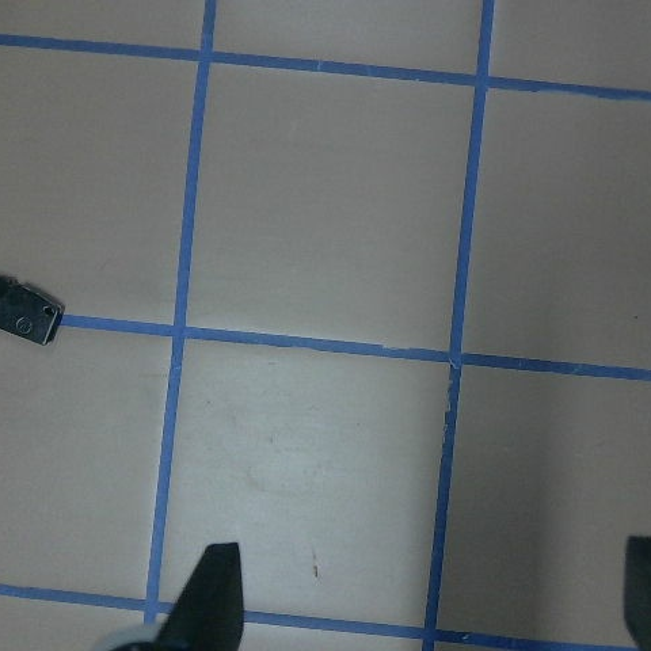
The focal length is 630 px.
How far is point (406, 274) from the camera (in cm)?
54.2
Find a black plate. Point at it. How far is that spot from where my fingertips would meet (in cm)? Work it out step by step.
Where the fingertips would meet: at (429, 553), depth ≈ 16.0 cm
Black plate: at (6, 309), depth ≈ 53.4 cm
Ahead = object depth − fingertip depth = 53.4 − 16.0 = 37.4 cm
Right of the fingertips ≈ -33.1 cm
Down from the fingertips ≈ -7.3 cm
Straight-line distance = √(ahead² + right² + down²) = √(37.4² + (-33.1)² + (-7.3)²) = 50.5 cm
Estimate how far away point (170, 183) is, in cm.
54.4
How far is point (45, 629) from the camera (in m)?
0.543
